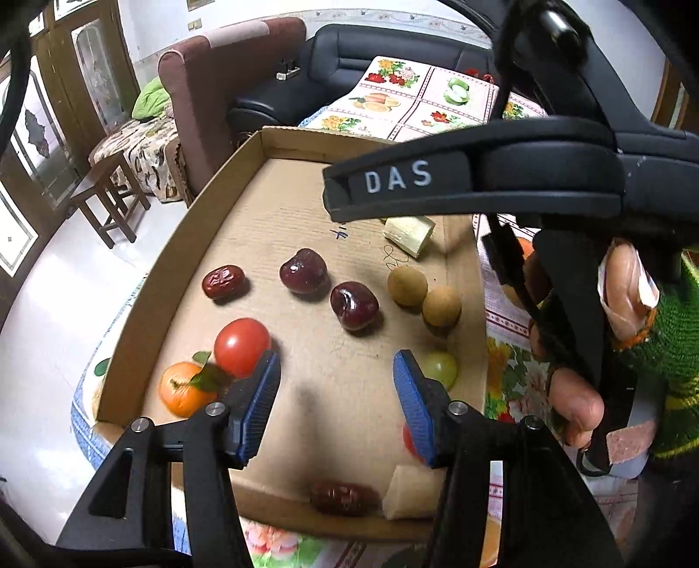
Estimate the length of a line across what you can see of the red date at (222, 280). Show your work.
Real size ≈ 2.0 cm
Opposite edges: (217, 267), (229, 295)
Size in the image = √((229 − 217)² + (295 − 267)²) = 30 px
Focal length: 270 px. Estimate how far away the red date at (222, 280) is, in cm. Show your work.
Depth = focal length × real size ÷ size in the image = 270 × 2.0 ÷ 30 = 18.0 cm
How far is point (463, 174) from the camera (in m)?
0.05
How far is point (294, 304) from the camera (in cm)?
17.8
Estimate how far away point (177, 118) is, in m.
0.91
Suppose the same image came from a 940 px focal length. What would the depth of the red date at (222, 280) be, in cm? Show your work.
Depth = focal length × real size ÷ size in the image = 940 × 2.0 ÷ 30 = 62.7 cm
